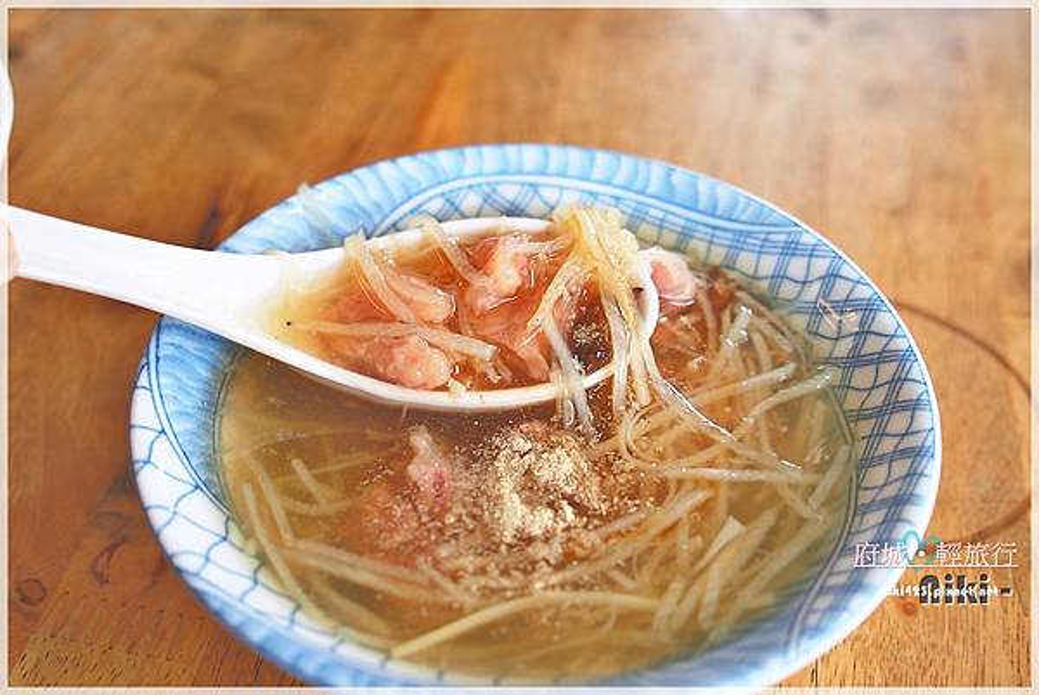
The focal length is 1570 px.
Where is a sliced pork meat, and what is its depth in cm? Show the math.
Location: (409, 361)
Edges: (364, 350), (452, 373)
Size in pixels = sqrt((452 - 364)**2 + (373 - 350)**2) = 91 px
Actual size ~ 1.8 cm
Distance = focal length * actual size / size in pixels = 1570 * 1.8 / 91 = 31.1 cm
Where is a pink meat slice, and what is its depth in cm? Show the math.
Location: (430, 468)
Edges: (418, 427), (440, 508)
Size in pixels = sqrt((440 - 418)**2 + (508 - 427)**2) = 84 px
Actual size ~ 1.6 cm
Distance = focal length * actual size / size in pixels = 1570 * 1.6 / 84 = 29.9 cm
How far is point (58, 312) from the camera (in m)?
0.355
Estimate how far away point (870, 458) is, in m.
0.294
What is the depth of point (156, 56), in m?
0.441
